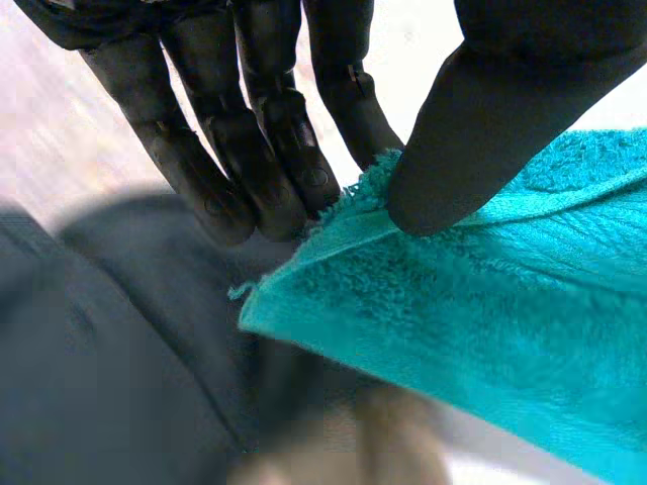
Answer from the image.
How far does pixel (17,169) lie from the point of view of this shot, in cm?
49.1

How far does pixel (64,260) lie from the point of view of this shot, in cm?
20.1

How far does pixel (63,440) lie from the point of view of this shot, in cm?
15.8

How far does pixel (47,115) lie from the point of view of this shot, in cm?
47.9

